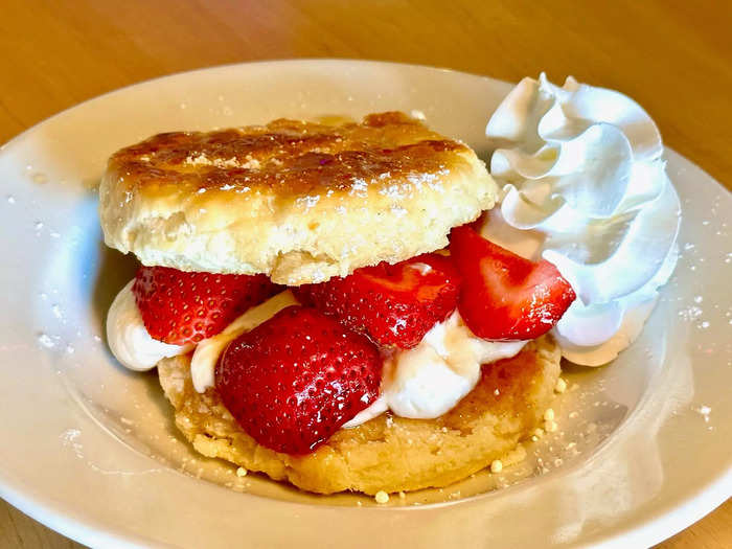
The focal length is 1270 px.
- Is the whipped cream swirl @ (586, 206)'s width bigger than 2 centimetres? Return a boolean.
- True
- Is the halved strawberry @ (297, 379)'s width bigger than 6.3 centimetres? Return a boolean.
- False
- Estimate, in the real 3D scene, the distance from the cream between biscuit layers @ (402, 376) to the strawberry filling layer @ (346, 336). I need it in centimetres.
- 1.6 centimetres
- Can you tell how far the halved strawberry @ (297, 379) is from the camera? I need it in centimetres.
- 28.0 centimetres
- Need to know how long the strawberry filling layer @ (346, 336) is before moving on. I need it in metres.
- 0.105 metres
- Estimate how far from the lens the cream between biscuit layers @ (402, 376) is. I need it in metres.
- 0.292 metres
